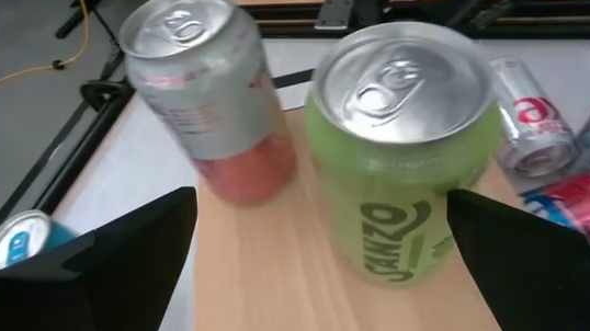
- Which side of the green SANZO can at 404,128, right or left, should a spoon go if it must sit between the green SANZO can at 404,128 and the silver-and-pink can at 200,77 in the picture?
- left
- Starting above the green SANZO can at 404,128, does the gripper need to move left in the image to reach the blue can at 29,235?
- yes
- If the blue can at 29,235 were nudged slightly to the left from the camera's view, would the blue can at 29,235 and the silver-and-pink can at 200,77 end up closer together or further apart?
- further apart
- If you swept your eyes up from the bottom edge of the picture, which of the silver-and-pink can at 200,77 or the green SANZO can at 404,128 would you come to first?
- the green SANZO can
